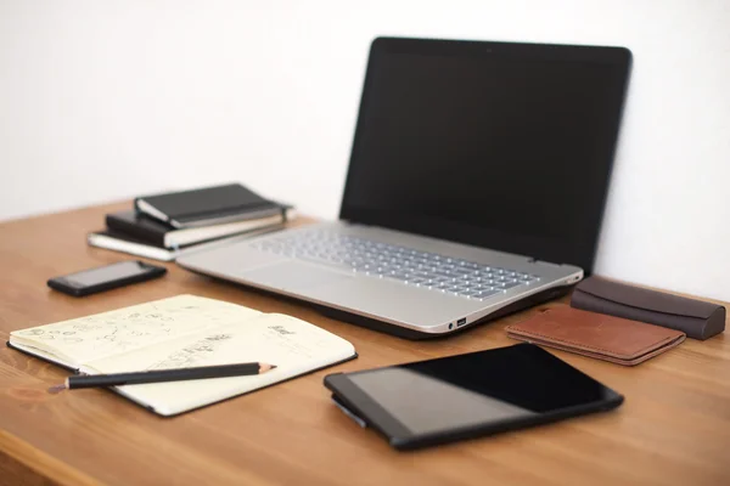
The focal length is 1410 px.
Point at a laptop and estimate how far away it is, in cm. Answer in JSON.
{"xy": [455, 187], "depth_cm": 135.9}
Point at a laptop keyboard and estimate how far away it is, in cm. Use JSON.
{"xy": [399, 264], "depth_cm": 129.1}
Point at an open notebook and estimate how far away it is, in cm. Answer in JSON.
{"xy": [186, 346], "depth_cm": 110.5}
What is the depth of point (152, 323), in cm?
116.6
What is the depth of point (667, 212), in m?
1.28
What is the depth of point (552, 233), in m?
1.28
